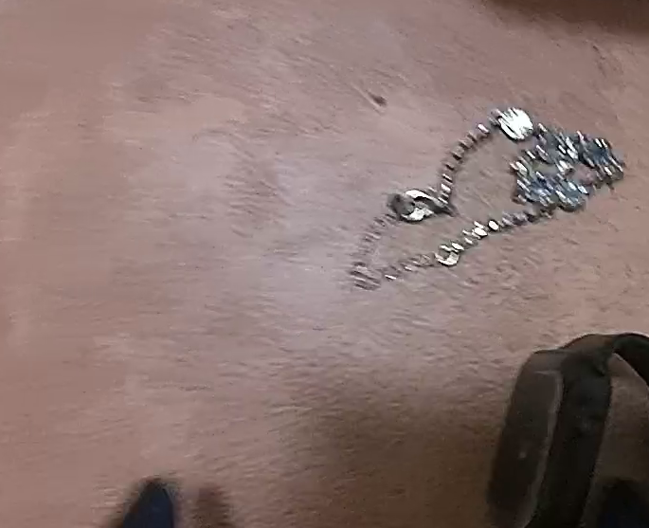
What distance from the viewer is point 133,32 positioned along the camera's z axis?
0.509 ft

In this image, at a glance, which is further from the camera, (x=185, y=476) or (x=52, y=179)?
(x=52, y=179)

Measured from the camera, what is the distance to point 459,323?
0.416 feet

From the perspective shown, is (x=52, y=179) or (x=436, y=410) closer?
(x=436, y=410)

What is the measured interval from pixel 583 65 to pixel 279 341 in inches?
4.05

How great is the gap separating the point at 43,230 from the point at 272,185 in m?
0.067

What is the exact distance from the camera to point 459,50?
139 millimetres

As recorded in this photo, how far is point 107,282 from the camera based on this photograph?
142 millimetres

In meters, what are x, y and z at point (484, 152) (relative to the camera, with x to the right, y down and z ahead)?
(0.037, -0.027, 0.133)

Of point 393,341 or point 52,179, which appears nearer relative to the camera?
point 393,341

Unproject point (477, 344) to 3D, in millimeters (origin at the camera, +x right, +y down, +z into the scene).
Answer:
(34, 18, 125)

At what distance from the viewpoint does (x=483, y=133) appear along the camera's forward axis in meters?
0.134

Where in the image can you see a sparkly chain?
[495,191]

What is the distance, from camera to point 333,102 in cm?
14.1

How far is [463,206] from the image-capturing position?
0.431 ft

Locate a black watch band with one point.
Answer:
(619, 438)

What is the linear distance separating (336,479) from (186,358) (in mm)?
45

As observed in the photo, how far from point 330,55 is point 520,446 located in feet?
0.343

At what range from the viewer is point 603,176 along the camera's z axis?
0.126m
